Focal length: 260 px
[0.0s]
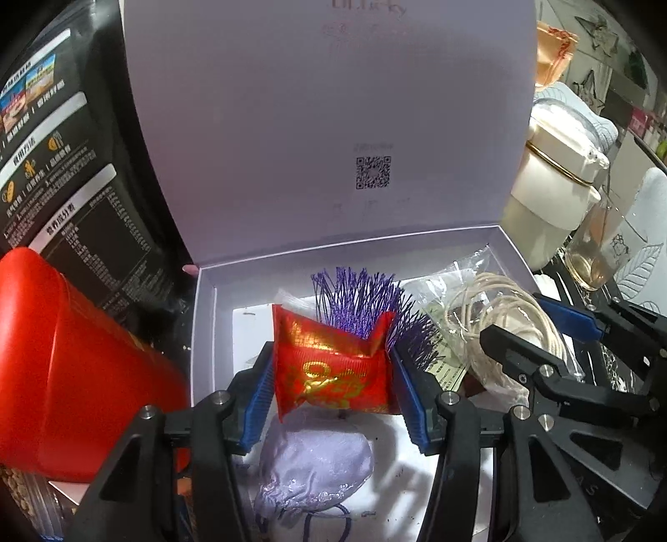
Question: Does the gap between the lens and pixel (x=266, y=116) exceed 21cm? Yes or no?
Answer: No

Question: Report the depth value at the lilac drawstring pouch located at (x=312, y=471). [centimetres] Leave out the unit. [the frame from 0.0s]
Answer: 10.1

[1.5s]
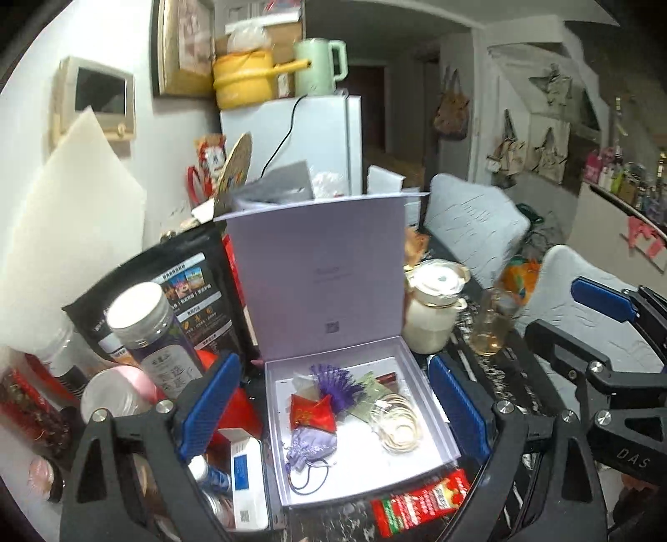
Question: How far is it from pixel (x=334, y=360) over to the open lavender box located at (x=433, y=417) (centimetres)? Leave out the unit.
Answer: 17.8

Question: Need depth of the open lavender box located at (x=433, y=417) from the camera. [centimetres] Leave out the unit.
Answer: 30.1

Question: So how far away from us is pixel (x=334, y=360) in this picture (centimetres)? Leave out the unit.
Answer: 39.5

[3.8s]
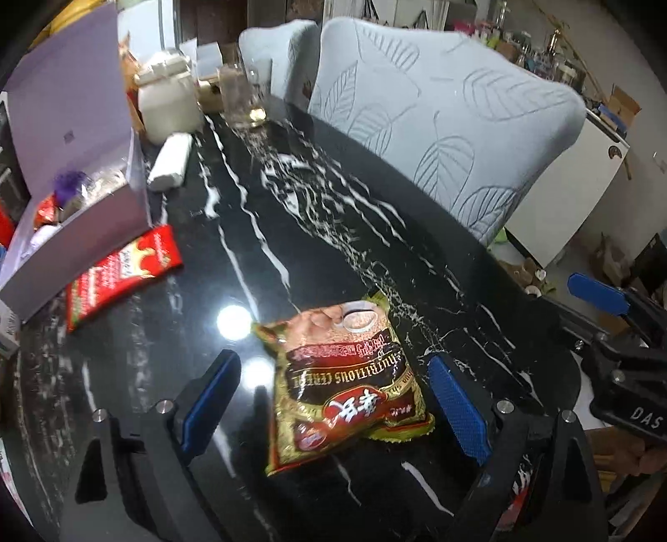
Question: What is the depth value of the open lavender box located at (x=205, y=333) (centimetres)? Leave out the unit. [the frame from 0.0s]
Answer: 13.2

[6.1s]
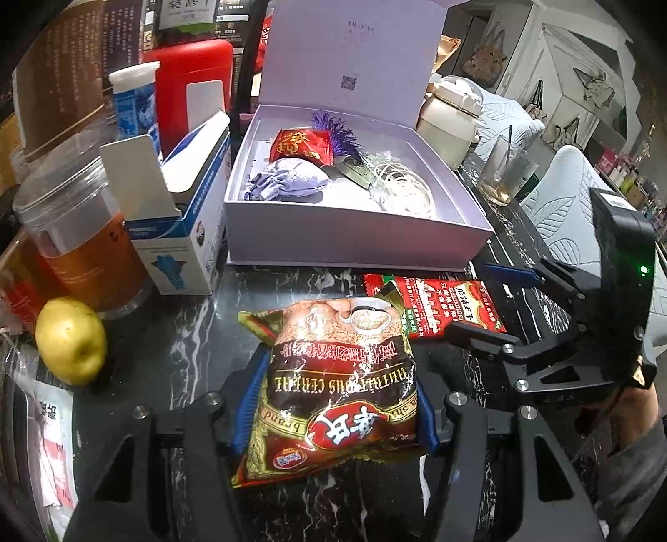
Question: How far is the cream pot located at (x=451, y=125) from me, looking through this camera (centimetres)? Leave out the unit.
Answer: 28.8

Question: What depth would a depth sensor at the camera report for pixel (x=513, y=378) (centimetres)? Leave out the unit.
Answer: 10.2

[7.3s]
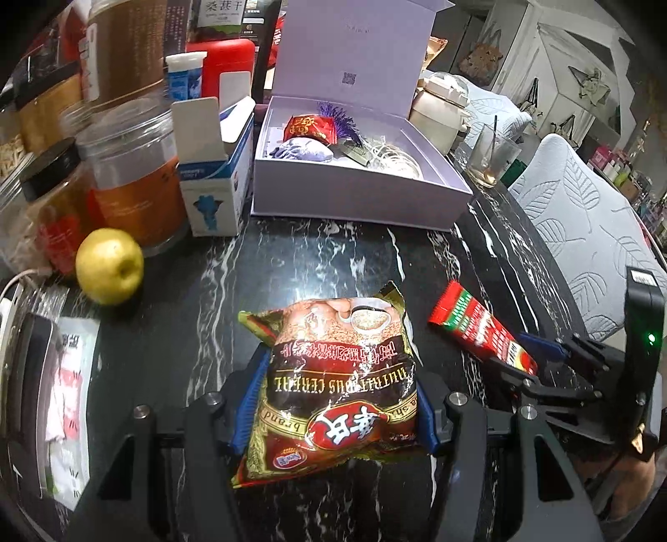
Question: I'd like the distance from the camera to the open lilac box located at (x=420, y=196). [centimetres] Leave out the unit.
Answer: 22.7

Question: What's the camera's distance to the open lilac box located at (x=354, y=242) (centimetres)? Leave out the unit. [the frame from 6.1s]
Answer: 18.2

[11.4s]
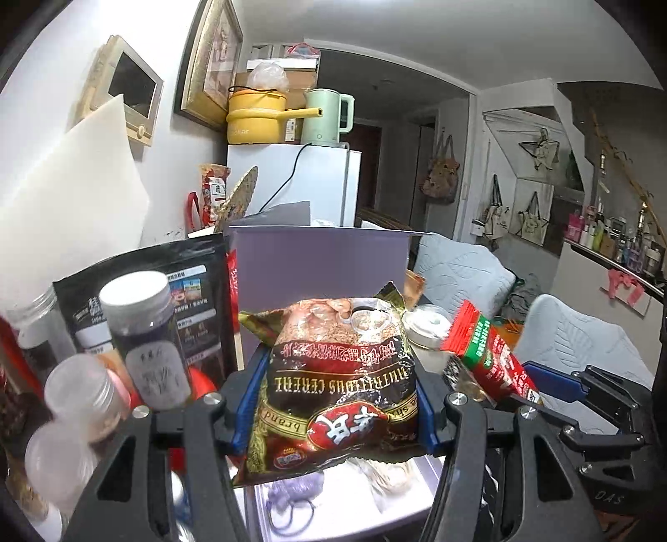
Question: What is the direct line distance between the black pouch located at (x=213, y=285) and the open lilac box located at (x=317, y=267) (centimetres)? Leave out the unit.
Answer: 12.8

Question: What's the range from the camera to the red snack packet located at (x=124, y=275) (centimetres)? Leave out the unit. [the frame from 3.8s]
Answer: 15.8

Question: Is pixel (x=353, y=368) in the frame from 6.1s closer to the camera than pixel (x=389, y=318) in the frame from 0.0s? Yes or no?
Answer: Yes

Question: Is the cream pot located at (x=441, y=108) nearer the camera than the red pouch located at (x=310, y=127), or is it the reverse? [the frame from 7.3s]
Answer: red pouch

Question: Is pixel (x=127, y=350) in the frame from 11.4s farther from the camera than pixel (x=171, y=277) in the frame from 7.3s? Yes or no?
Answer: No

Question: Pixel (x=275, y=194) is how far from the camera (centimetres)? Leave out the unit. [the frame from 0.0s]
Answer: 12.2

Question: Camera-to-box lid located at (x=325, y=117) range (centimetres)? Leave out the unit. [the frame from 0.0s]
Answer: 9.7

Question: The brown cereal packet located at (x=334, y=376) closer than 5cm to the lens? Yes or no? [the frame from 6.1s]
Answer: No

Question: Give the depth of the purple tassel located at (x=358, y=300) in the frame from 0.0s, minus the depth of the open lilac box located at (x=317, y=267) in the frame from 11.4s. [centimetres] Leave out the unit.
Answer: -16.6

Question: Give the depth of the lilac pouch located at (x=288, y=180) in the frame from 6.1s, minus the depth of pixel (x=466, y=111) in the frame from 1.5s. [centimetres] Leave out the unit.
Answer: -125.8

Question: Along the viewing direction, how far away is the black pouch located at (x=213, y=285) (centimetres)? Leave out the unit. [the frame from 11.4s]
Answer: 28.4

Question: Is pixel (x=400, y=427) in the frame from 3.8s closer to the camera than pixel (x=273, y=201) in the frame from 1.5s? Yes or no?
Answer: Yes

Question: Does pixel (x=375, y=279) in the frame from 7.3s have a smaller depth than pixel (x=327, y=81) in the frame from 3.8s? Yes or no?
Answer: Yes

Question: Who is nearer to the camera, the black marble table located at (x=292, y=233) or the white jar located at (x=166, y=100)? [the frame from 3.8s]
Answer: black marble table

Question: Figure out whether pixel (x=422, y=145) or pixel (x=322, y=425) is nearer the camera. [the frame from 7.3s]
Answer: pixel (x=322, y=425)

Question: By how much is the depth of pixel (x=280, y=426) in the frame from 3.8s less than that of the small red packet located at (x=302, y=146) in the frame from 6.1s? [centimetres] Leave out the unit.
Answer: 13.0

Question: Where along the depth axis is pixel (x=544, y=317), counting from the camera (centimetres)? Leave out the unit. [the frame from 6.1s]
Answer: 23.0

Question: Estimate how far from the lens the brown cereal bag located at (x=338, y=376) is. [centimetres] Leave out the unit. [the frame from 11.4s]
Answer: 8.2

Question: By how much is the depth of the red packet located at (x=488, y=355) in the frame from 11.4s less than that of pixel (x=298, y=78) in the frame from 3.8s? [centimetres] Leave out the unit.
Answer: 33.2

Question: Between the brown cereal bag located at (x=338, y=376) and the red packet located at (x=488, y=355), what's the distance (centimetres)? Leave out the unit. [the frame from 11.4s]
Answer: 8.5

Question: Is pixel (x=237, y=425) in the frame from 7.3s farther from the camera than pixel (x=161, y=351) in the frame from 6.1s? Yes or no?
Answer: No

